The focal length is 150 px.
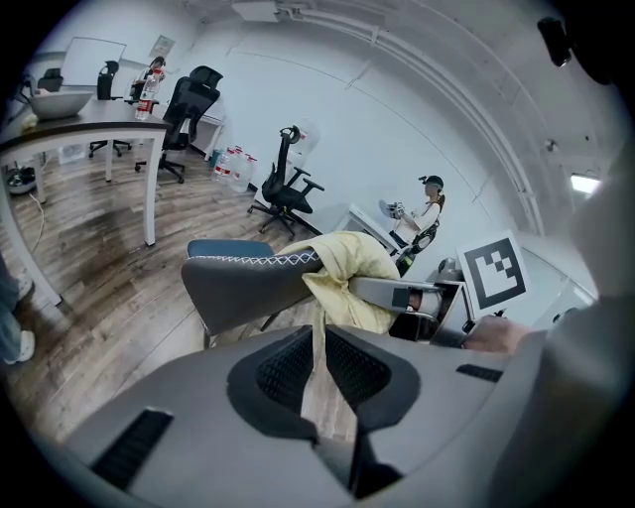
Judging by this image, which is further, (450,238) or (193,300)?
(450,238)

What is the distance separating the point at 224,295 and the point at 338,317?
0.544 feet

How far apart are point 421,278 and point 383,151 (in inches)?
79.75

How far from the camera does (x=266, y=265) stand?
0.151 meters

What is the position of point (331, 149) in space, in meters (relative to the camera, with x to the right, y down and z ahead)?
(0.185, -1.390, 1.754)

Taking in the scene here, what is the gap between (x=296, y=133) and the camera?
115.9 cm

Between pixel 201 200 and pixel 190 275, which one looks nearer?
pixel 190 275

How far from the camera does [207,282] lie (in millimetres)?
187

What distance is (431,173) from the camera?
1.596 meters

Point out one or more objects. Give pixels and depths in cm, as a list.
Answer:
- garment (350, 271): 16.2 cm

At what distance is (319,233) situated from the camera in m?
2.252

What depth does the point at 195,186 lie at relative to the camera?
4.532 ft

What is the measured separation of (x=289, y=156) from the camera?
166.7 centimetres

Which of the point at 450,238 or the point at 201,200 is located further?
the point at 450,238

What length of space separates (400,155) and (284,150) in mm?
1483

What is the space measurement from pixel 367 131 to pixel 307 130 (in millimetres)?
781

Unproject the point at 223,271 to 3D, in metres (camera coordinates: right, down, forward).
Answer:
(-0.115, 0.022, 0.166)

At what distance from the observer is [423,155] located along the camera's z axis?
5.032 ft
